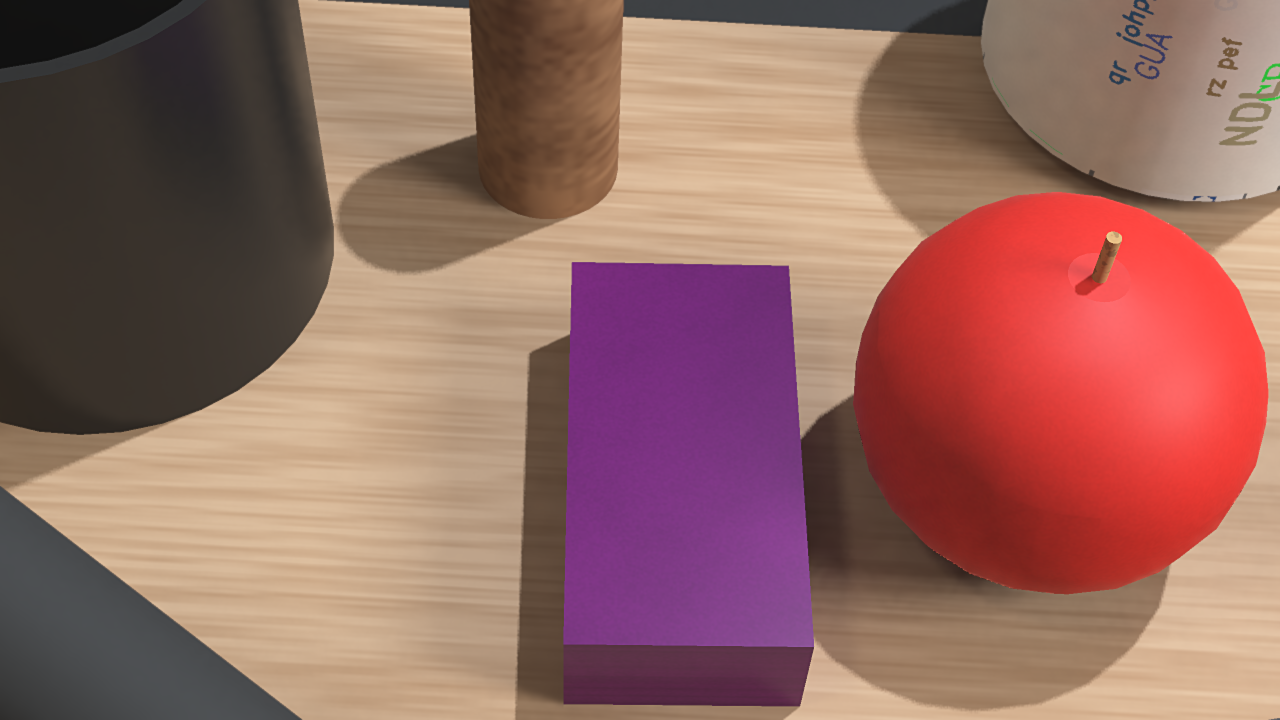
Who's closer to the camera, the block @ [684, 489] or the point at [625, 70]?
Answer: The block @ [684, 489].
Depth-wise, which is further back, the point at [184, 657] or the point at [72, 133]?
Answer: The point at [72, 133].
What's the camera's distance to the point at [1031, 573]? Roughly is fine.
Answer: Approx. 31 cm.
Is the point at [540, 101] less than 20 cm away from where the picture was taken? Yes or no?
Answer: No.
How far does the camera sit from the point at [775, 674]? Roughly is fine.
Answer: Approx. 32 cm.
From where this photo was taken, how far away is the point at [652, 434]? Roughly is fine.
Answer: Approx. 33 cm.
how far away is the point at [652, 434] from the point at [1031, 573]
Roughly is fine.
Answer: Approx. 7 cm.
